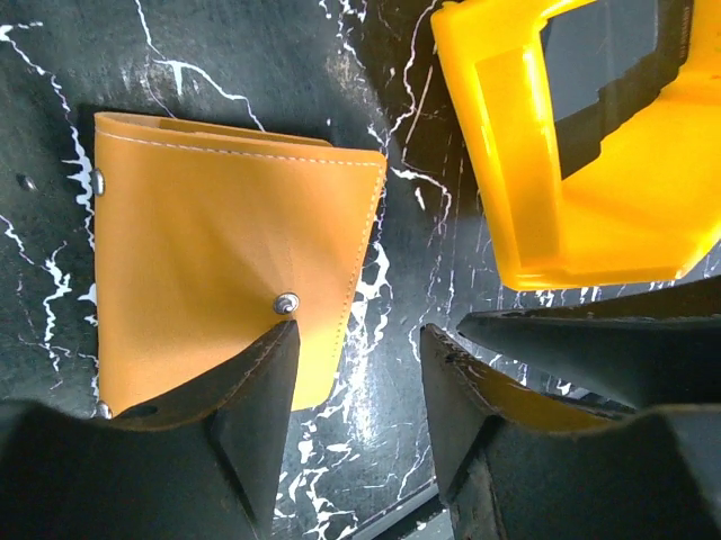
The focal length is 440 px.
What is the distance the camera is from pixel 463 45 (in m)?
0.13

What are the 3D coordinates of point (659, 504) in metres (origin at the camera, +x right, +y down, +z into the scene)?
(0.025, 0.019, 0.036)

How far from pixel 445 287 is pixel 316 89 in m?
0.12

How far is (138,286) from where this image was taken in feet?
0.39

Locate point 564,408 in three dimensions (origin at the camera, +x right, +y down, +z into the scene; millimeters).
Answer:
(35, 24, 76)

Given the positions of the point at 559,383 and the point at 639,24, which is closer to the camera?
the point at 639,24

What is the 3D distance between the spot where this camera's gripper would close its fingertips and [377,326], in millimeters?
54

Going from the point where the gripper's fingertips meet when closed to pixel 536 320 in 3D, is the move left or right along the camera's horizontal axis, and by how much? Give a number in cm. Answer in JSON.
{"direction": "right", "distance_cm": 6.2}

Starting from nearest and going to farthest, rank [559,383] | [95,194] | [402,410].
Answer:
[95,194] < [402,410] < [559,383]

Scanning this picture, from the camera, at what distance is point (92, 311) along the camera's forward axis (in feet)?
0.43

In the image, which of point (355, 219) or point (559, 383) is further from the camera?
point (559, 383)

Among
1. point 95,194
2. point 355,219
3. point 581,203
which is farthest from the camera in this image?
point 581,203

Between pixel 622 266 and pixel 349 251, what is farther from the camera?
pixel 622 266

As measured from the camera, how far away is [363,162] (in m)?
0.13

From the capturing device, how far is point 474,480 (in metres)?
0.08

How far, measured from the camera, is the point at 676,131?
20.9 centimetres

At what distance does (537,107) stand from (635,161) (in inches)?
3.93

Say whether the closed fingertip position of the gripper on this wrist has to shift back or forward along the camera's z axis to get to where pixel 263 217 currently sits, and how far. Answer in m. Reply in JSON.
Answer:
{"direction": "back", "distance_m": 0.025}

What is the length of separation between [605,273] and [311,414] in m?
0.14

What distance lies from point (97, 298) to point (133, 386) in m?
0.03

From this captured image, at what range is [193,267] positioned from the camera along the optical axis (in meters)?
0.12

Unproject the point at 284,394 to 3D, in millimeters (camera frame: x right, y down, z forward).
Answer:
(-22, 34, 125)

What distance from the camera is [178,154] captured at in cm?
10.5

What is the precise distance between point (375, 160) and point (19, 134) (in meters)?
0.09

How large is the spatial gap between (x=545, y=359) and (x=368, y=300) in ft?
0.24

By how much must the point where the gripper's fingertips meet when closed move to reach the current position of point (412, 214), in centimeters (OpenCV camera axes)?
(2.3, -4.5, 3.7)

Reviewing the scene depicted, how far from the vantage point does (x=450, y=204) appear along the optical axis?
19.6 cm
